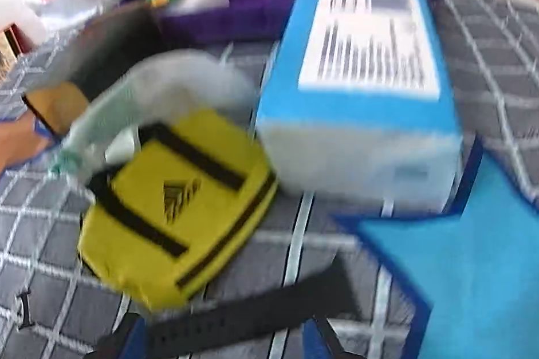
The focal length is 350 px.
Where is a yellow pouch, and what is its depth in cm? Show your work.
Position in the image: (176, 212)
Edges: (102, 280), (246, 133)
Size in the image = √((246 − 102)² + (280 − 133)²) = 206 px
Real size ≈ 10.4 cm
Distance from the camera = focal length × real size / size in the image = 350 × 10.4 / 206 = 17.7 cm
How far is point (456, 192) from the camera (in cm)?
15.3
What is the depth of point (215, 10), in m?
0.257
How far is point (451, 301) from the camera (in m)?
0.130
